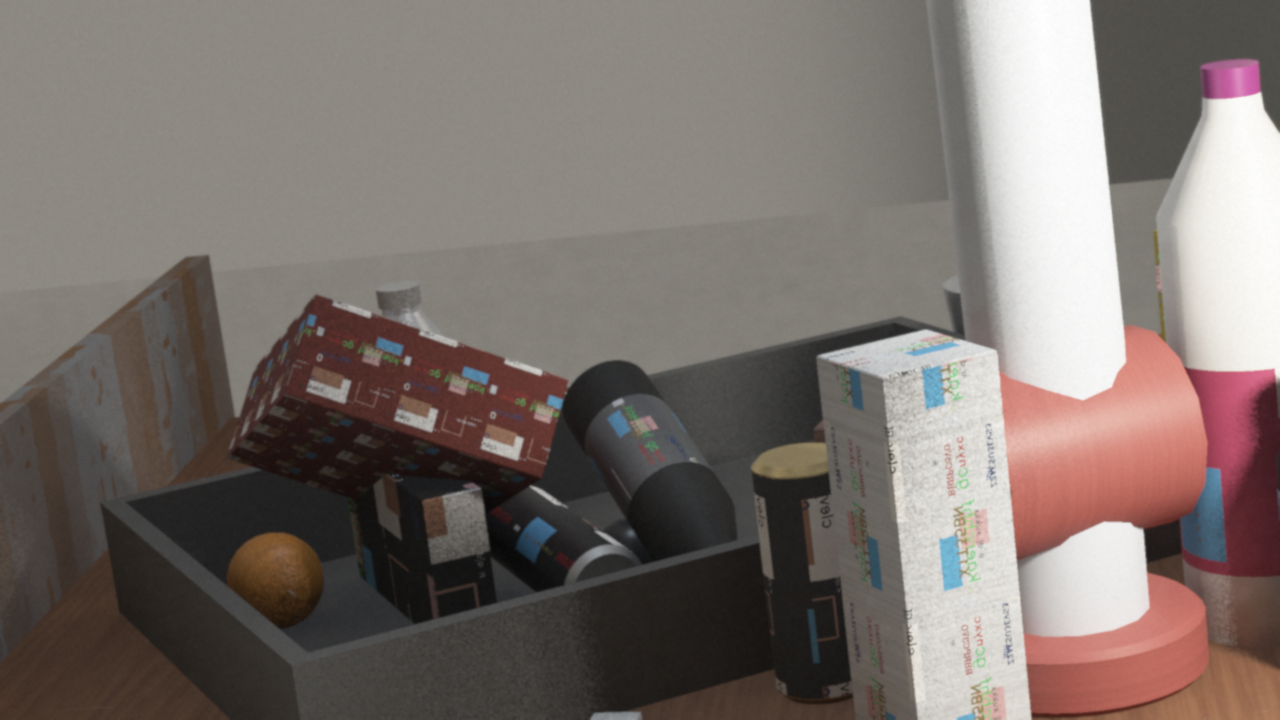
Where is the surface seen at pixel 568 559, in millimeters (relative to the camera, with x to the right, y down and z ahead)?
(-42, 117, 1617)

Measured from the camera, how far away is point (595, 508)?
74.25 inches

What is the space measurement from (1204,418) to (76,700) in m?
0.680

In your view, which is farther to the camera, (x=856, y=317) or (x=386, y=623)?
(x=856, y=317)

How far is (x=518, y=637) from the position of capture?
1.478 meters

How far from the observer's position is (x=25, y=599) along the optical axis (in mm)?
1780

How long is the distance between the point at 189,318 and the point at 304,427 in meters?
0.593

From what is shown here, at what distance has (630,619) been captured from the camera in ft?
4.938

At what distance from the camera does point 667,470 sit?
5.393 ft

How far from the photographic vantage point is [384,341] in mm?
1583

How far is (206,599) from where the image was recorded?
1.568 m

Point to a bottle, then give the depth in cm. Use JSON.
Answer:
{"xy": [648, 461], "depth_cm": 165.5}

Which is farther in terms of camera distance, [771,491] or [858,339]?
[858,339]

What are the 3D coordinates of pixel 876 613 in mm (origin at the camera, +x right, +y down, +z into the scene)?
(119, 127, 1383)

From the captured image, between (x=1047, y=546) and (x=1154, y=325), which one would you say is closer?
(x=1047, y=546)

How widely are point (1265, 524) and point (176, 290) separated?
988 millimetres

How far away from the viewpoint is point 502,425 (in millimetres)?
1593

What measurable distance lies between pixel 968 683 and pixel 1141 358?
0.199 m
